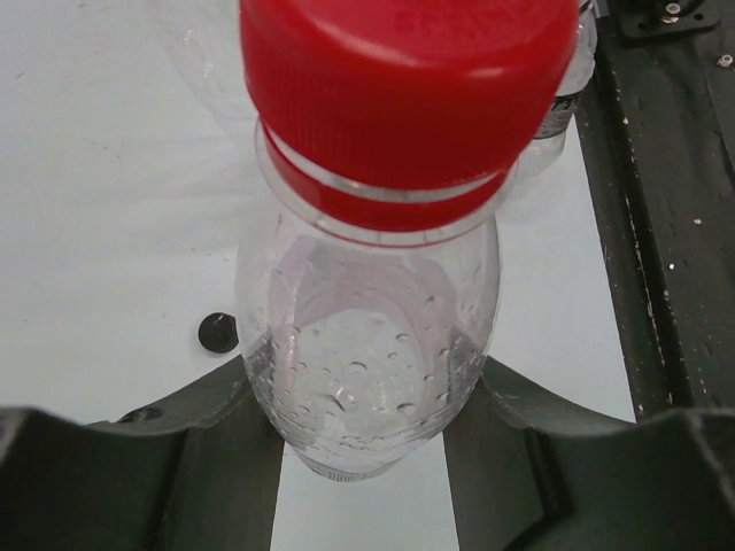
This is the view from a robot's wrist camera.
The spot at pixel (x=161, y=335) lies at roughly 13.8in from the camera.
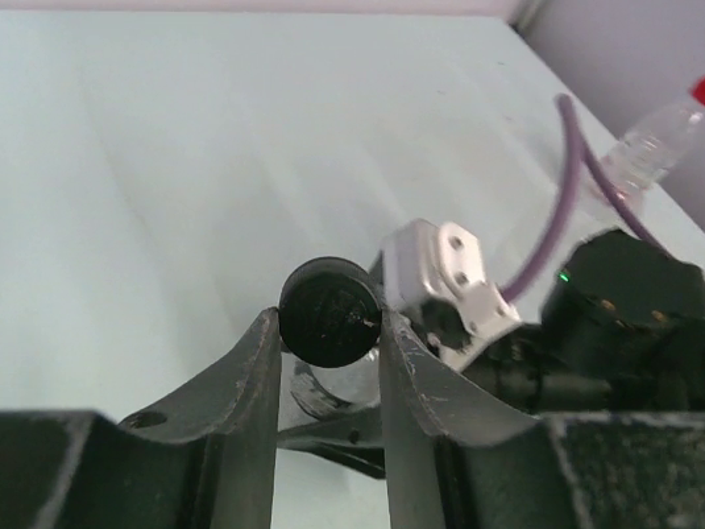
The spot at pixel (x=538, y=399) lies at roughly 11.3in from the camera.
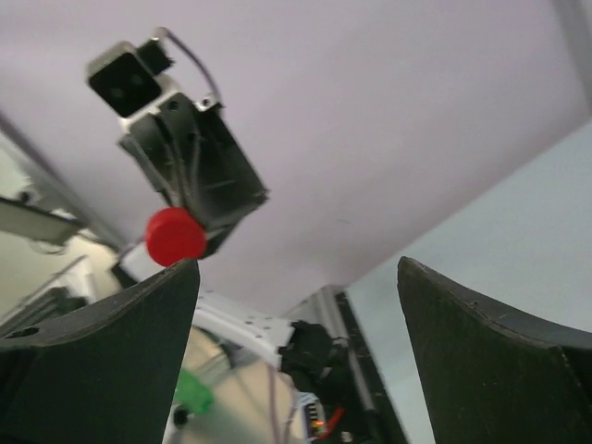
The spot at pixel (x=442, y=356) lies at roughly 4.0in from the camera.
